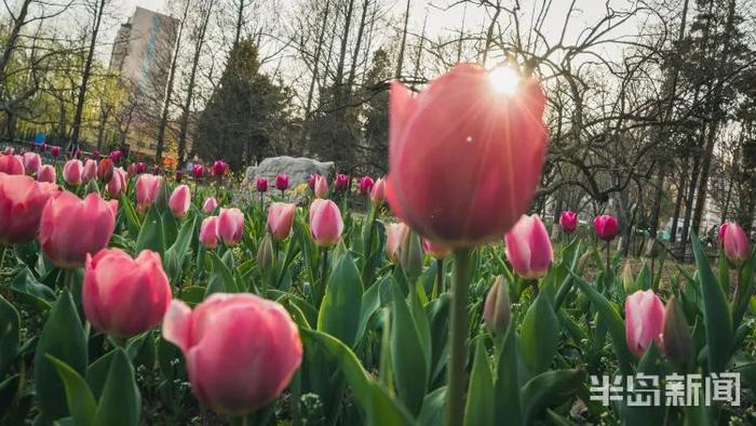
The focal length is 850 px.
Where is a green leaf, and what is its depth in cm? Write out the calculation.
Position in the image: (713, 311)
Opposite edges: (694, 233), (724, 370)
Apparent size = sqrt((724 - 694)^2 + (370 - 233)^2) = 140 px
Real size: about 19.0 cm
Depth = focal length * real size / apparent size = 850 * 19.0 / 140 = 115.4 cm
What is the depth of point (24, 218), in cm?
108.9
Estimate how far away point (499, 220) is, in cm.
69.8
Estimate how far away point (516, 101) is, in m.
0.692
